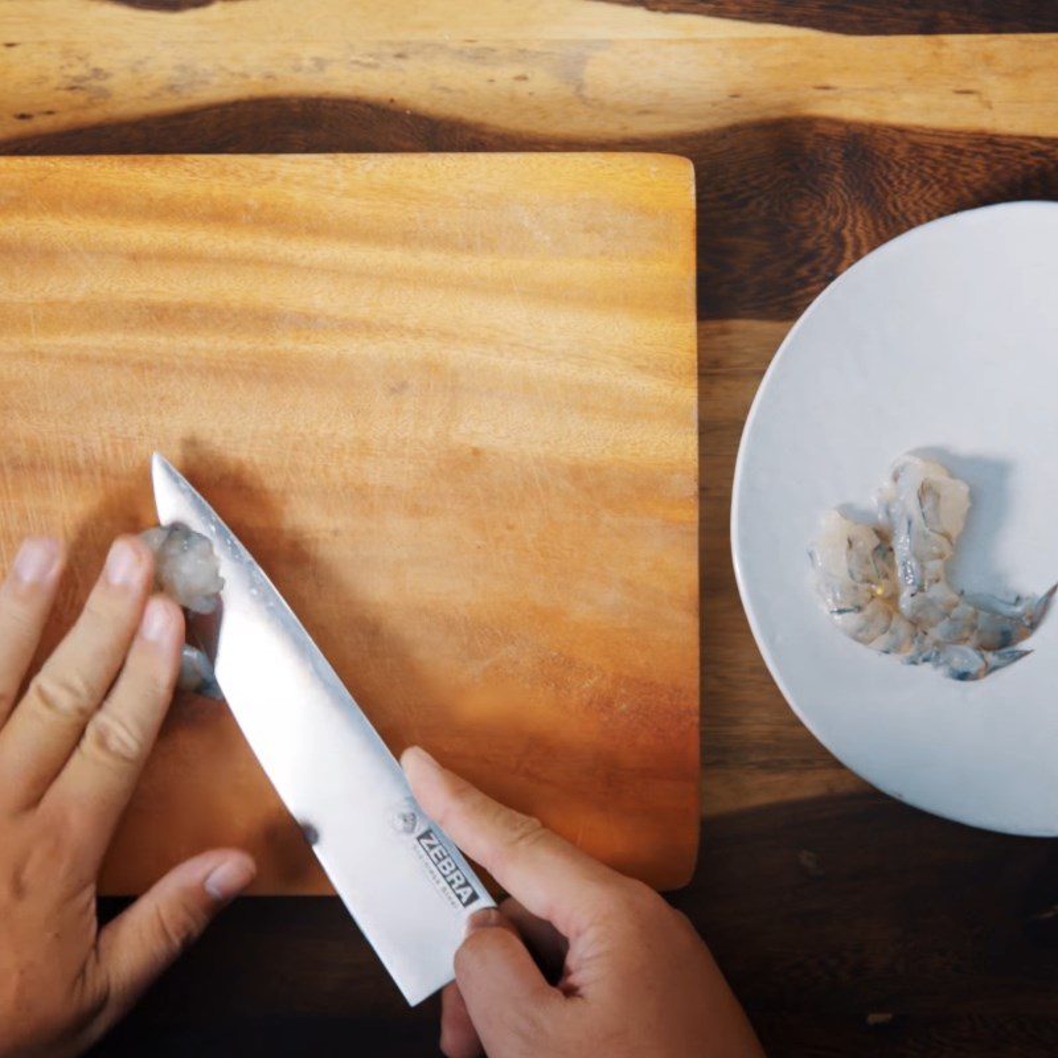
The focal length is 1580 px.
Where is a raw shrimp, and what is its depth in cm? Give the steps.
Pixel: (915, 579)
Edge pixels: (833, 511), (1003, 667)
Span in pixels = sqrt((1003 - 833)^2 + (667 - 511)^2) = 231 px
Physical span: about 7.2 cm
Depth = focal length * physical span / span in pixels = 1580 * 7.2 / 231 = 49.2 cm
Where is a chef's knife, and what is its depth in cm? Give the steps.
Pixel: (329, 767)
Edge pixels: (155, 454), (448, 977)
Span in pixels = sqrt((448 - 155)^2 + (977 - 454)^2) = 599 px
Physical span: about 18.6 cm
Depth = focal length * physical span / span in pixels = 1580 * 18.6 / 599 = 49.1 cm
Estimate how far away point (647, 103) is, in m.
0.52
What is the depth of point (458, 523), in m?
0.51
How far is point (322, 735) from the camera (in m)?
0.49
